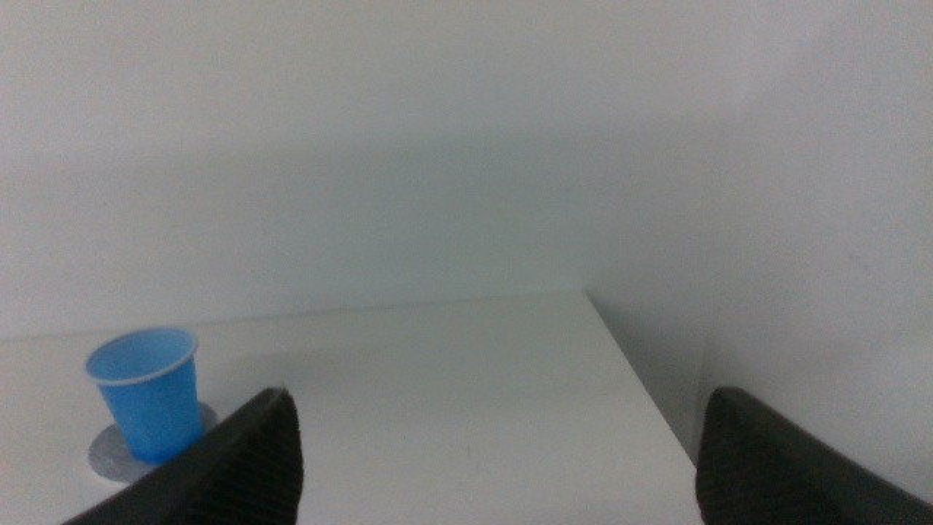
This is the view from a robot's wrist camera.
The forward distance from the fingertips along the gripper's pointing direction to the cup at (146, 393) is 27 cm.
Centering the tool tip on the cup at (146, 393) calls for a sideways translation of 21 cm to the left.
